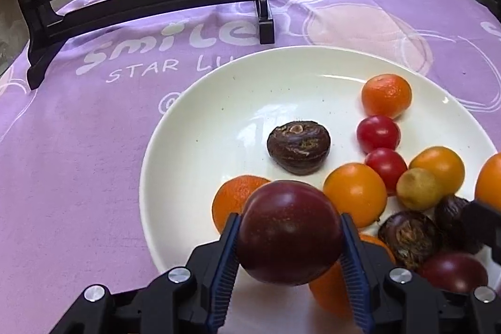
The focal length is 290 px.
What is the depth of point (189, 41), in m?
0.307
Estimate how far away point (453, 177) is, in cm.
16.7
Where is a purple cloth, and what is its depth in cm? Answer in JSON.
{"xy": [73, 169], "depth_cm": 19.6}
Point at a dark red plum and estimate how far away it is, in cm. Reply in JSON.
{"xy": [290, 233], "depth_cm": 9.0}
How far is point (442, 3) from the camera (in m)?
0.398
